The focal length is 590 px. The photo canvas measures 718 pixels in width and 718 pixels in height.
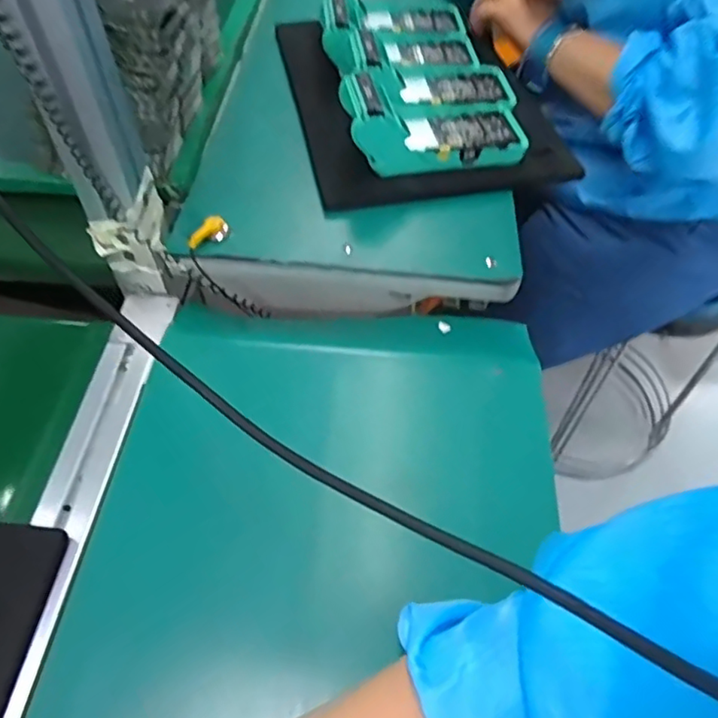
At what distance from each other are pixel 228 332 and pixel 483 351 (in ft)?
0.704

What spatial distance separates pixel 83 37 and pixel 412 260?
0.276 m

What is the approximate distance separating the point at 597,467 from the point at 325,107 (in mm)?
958

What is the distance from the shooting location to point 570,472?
1.242m

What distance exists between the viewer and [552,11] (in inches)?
25.15

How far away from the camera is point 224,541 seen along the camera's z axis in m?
0.471

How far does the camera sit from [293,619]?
484 mm

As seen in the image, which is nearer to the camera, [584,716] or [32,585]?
[584,716]

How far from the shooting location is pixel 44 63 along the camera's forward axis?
0.341 metres

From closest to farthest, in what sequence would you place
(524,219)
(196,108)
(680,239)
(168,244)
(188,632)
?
1. (188,632)
2. (168,244)
3. (196,108)
4. (680,239)
5. (524,219)

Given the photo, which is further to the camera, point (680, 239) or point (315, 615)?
point (680, 239)

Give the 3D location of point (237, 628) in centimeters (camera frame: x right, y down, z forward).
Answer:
(-9.3, 20.7, 45.1)

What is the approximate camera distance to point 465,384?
46.7cm

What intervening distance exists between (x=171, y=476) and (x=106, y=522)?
0.065 m

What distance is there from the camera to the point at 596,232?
71.6cm

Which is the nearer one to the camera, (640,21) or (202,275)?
(202,275)

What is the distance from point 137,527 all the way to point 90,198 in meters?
0.234

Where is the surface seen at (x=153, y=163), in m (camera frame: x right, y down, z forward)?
(-0.175, -0.167, 0.502)

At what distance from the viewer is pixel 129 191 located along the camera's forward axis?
419 millimetres

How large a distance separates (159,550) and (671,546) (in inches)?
13.32

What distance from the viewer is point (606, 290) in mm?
750

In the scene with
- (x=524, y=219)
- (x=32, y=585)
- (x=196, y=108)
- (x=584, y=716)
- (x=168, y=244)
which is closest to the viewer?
(x=584, y=716)

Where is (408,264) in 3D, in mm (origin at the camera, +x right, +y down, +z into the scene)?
(41, -79, 490)
